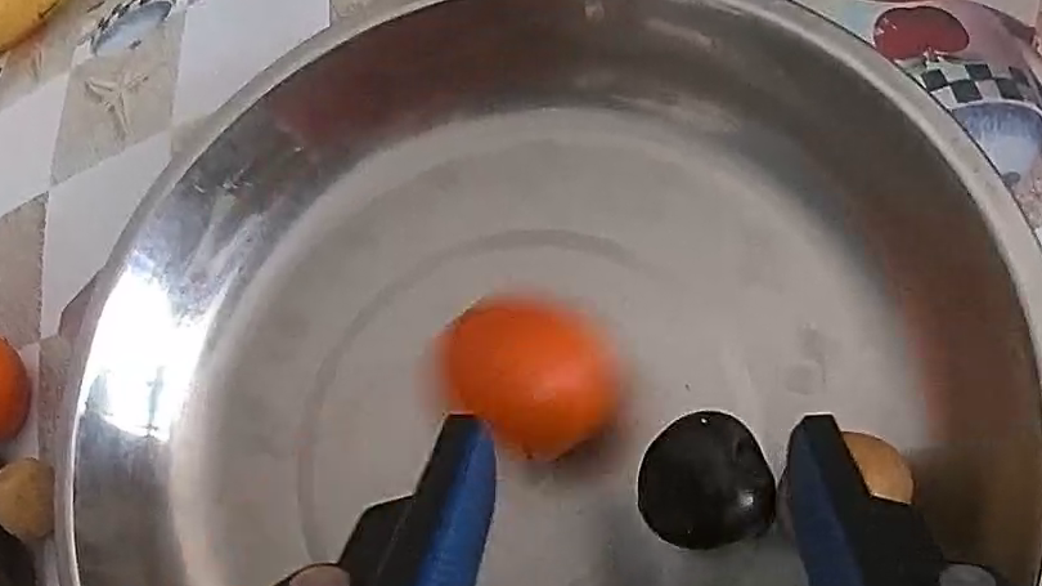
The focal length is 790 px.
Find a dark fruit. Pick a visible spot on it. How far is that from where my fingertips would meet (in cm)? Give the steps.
Where the fingertips would meet: at (641, 451), depth: about 12.9 cm
Dark fruit: at (705, 484), depth: about 14.3 cm
Forward = object depth - fingertip depth = 14.3 - 12.9 = 1.4 cm
Right of the fingertips: about 1.2 cm
Down from the fingertips: about 1.1 cm
Straight-line distance = sqrt(forward^2 + right^2 + down^2) = sqrt(1.4^2 + 1.2^2 + 1.1^2) = 2.1 cm
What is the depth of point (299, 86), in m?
0.19
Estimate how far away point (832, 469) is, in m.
0.10
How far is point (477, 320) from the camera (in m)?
0.16
